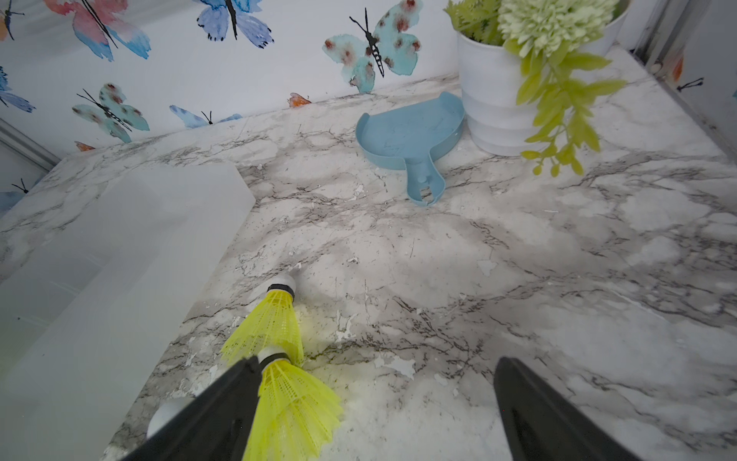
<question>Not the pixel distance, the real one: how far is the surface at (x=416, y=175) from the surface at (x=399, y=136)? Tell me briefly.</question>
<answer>Somewhere around 9.5 cm.</answer>
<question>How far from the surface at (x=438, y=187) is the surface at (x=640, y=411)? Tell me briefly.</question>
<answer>Estimated: 19.4 cm.</answer>
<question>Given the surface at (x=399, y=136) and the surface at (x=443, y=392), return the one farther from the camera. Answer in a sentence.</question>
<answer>The surface at (x=399, y=136) lies farther out.</answer>
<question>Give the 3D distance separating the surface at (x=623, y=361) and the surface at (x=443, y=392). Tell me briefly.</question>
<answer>Around 11.9 cm.</answer>
